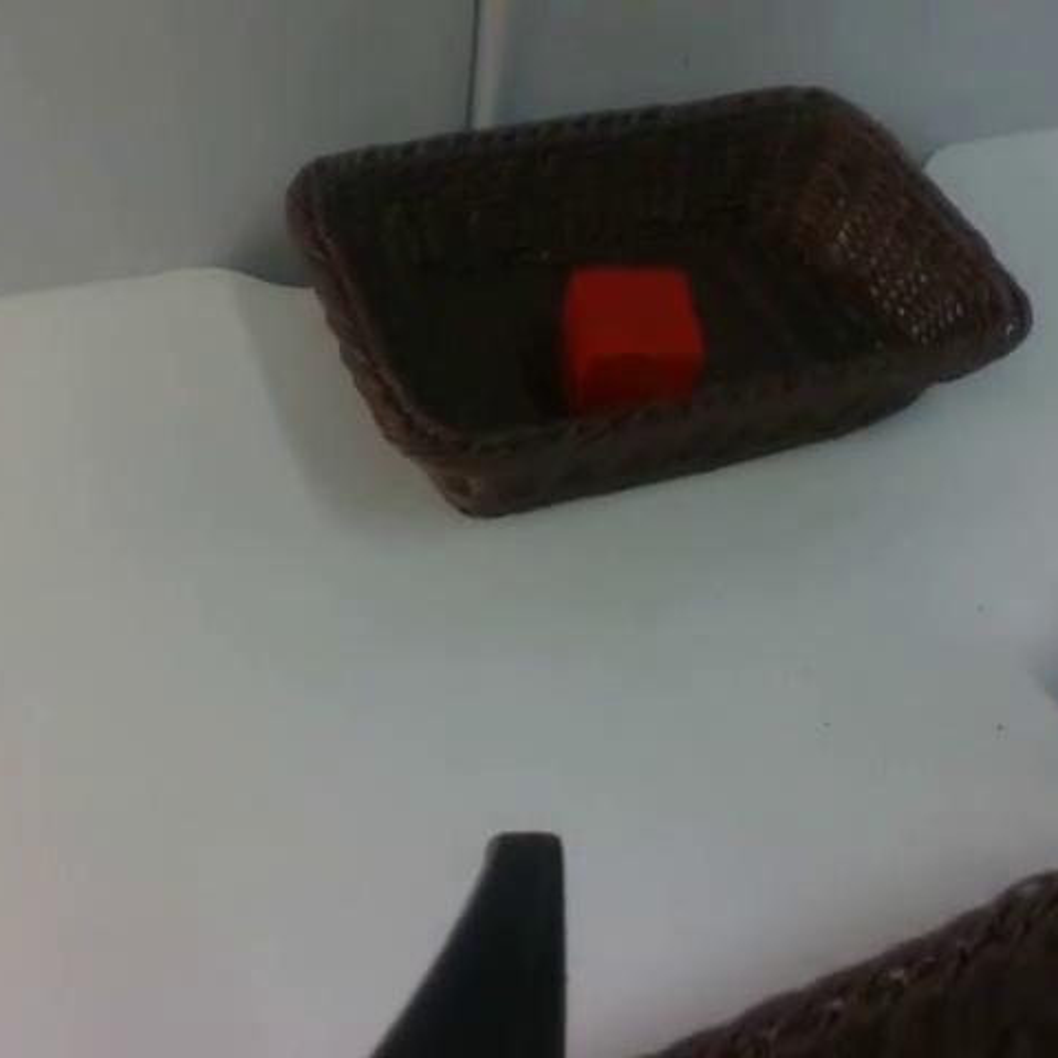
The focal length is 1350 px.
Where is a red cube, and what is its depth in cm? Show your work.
Pixel: (635, 351)
Edge pixels: (565, 340), (702, 340)
Span in the image = 702 − 565 = 137 px
True span ≈ 5.6 cm
Depth = focal length × true span ÷ span in the image = 1350 × 5.6 ÷ 137 = 55.2 cm
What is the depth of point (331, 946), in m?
0.45
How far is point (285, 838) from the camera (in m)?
0.47
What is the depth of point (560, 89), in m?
0.64
